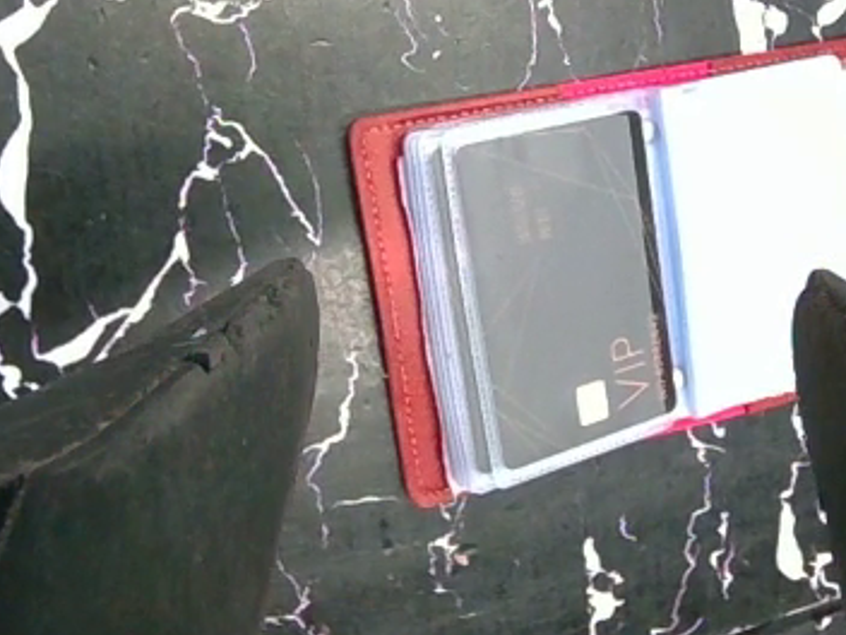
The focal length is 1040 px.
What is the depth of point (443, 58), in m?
0.27
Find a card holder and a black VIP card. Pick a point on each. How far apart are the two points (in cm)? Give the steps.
Card holder: pixel (724, 167), depth ≈ 28.8 cm
Black VIP card: pixel (553, 181), depth ≈ 26.7 cm
Difference in the image plane ≈ 4.7 cm
Depth difference = 28.8 - 26.7 = 2.1 cm
Distance = √(difference in the image plane² + depth difference²) = √(4.7² + 2.1²) = 5.1 cm
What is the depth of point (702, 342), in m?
0.29
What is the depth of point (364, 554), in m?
0.27
